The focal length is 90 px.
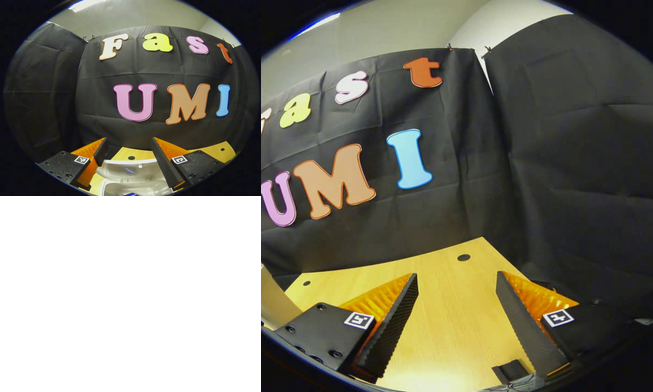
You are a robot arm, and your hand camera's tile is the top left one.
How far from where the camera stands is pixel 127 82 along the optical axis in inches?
22.38

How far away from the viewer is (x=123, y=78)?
1.891 ft

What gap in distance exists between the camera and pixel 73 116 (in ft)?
2.119

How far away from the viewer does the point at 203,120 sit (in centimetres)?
44.6

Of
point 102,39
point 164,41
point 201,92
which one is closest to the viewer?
point 201,92

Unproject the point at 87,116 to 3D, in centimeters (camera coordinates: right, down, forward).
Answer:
(-39.2, 19.0, 69.1)

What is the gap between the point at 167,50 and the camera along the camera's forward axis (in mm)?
493

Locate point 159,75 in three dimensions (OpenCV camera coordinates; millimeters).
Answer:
(184, -162, 507)

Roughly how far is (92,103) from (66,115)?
266 millimetres

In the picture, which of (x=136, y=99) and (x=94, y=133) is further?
(x=94, y=133)

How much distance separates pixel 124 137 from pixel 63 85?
0.686 meters

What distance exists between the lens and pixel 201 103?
1.428 feet

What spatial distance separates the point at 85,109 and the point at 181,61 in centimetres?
88.1

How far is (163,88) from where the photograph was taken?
1.643 feet

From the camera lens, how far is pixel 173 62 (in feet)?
1.575

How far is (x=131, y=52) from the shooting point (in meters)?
0.569

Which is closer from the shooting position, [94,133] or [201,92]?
[201,92]

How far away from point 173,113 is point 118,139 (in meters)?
0.499

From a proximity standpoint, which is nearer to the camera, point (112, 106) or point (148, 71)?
point (148, 71)

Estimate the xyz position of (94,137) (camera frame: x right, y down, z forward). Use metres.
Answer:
(-0.351, 0.436, 0.717)

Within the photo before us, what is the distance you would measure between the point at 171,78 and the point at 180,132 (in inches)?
17.15

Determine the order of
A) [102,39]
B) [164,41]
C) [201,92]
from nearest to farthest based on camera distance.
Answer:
[201,92], [164,41], [102,39]

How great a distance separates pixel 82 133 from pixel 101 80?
25.83 inches
